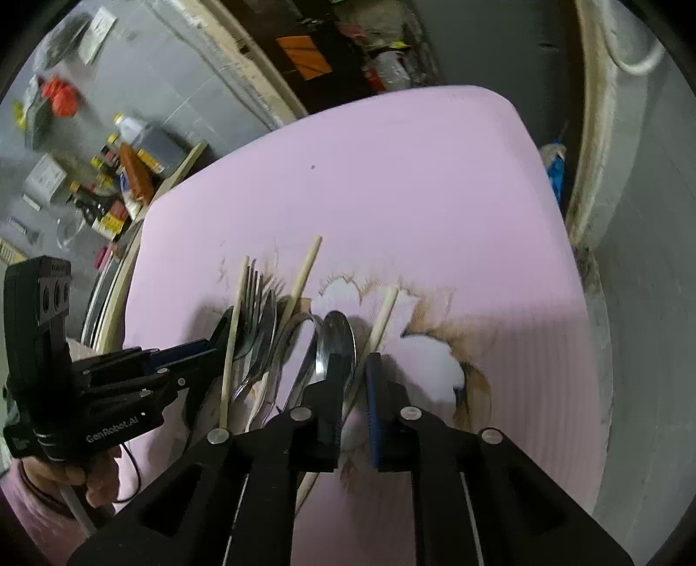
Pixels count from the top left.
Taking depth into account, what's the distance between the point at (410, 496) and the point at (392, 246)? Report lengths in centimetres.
I get 12.5 cm.

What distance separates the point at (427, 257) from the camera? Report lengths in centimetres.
That's 13.1 cm.

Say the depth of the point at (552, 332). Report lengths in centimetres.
About 8.7 cm.

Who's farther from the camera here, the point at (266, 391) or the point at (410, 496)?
Farther: the point at (266, 391)

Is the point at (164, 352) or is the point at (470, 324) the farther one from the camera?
That would be the point at (164, 352).

